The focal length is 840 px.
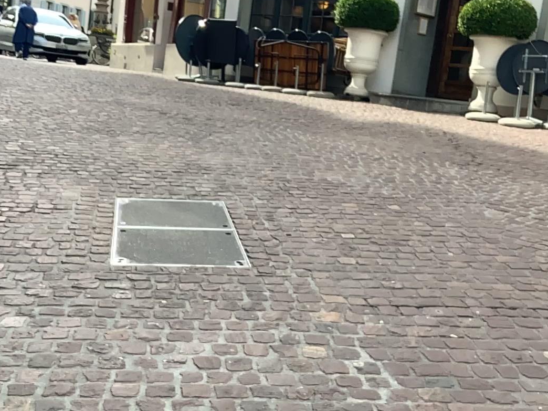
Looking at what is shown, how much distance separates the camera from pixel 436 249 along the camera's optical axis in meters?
4.54

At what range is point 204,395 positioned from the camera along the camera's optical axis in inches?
105

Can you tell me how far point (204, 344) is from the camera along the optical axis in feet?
10.0

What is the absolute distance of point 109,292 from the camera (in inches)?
138

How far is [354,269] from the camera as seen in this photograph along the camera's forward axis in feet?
13.4

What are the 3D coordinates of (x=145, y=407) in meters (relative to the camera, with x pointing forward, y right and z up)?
(2.56, -0.39, -0.62)

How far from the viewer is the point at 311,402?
2683 millimetres

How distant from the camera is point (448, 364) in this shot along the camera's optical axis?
3071 millimetres

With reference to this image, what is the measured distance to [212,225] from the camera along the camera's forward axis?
15.2ft

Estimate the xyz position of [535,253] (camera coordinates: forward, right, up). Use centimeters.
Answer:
(461, 144, -27)

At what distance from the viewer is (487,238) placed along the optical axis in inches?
191
